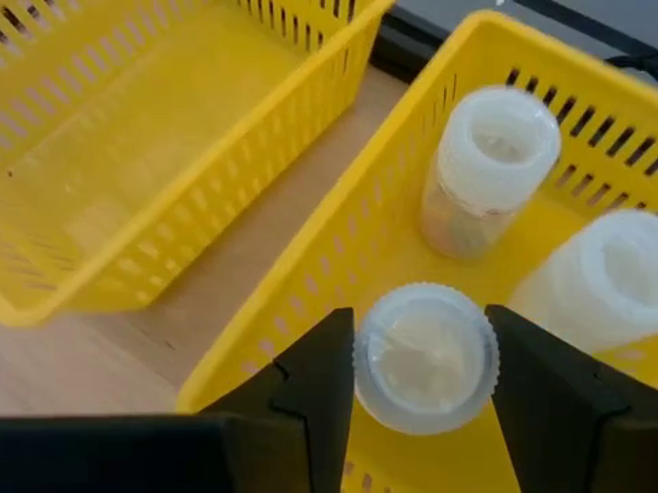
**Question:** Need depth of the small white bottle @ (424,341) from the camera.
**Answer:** 3.3 inches

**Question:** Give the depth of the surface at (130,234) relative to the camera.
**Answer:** 4.6 inches

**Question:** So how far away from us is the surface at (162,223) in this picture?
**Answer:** 5.0 inches

